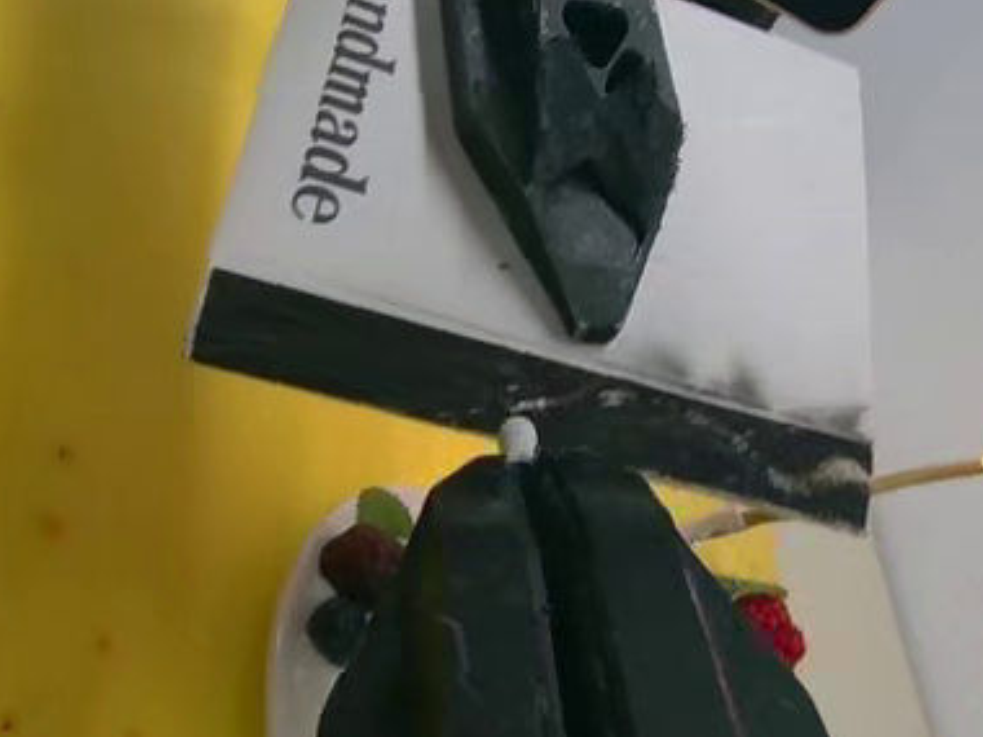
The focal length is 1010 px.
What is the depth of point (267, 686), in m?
0.199
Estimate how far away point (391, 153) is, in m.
0.116
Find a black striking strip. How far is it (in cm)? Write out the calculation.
Position in the image: (262, 329)
Edge pixels: (199, 313), (868, 484)
Apparent size = √((868 − 199)² + (484 − 313)²) = 691 px
True size ≈ 7.8 cm
Distance from the camera = focal length × true size ÷ apparent size = 1010 × 7.8 ÷ 691 = 11.4 cm
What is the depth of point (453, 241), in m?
0.114
